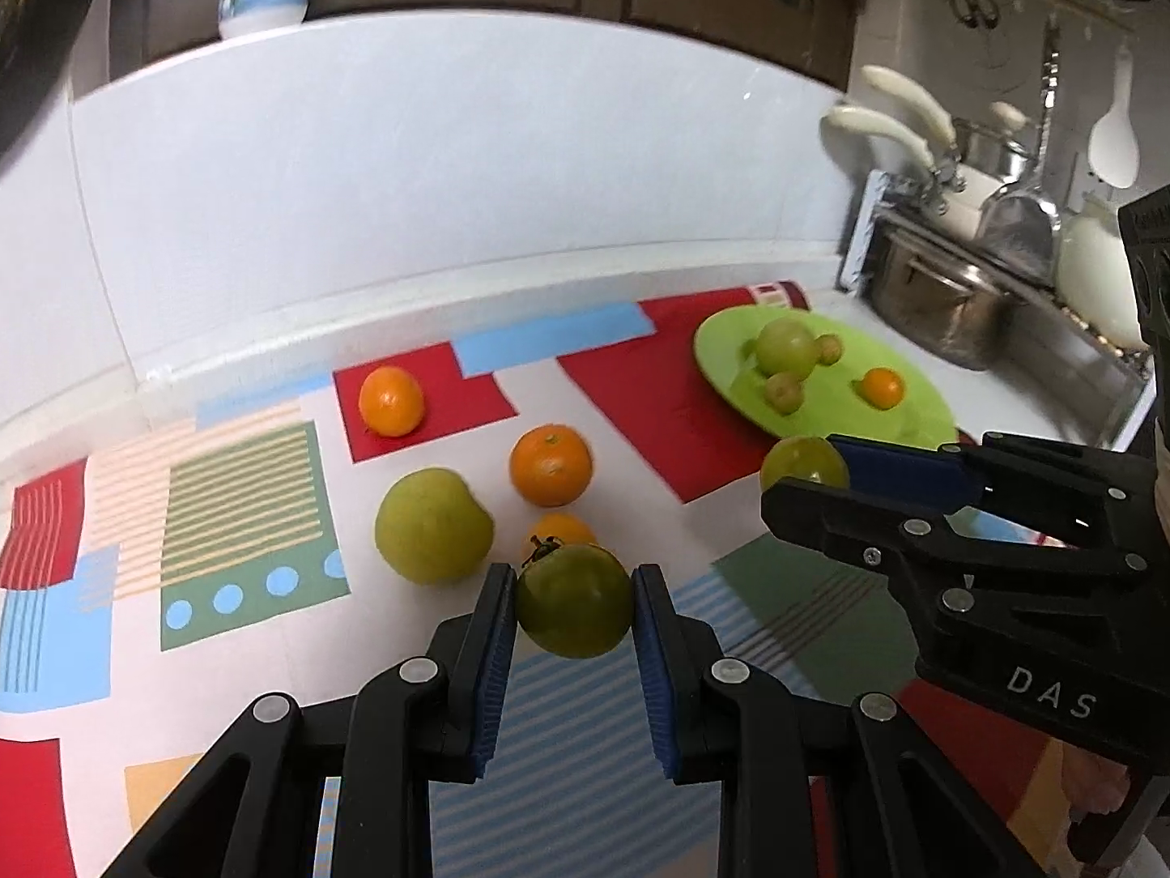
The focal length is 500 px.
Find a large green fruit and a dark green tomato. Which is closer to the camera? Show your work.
Large green fruit: pixel (431, 526), depth: about 18.7 cm
Dark green tomato: pixel (576, 600), depth: about 10.7 cm
Depths: 10.7 < 18.7
Closer: dark green tomato
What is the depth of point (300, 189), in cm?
24.0
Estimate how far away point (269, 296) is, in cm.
27.2
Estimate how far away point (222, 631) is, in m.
0.18
